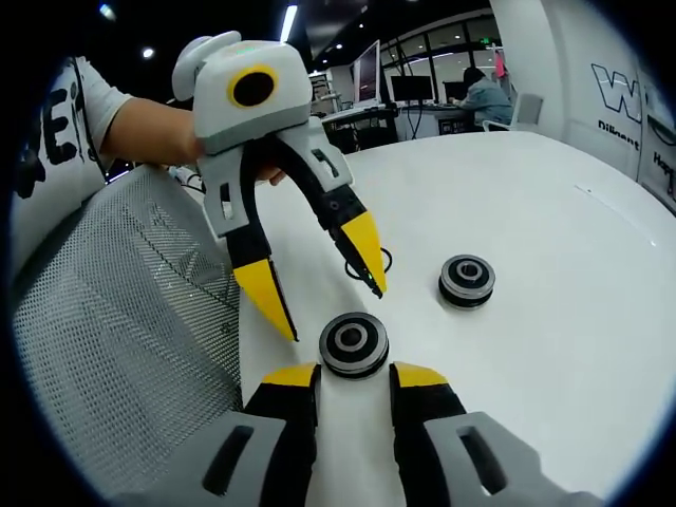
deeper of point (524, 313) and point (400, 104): point (400, 104)
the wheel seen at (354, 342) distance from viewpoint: 12.2 centimeters
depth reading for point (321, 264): 21.6 centimeters
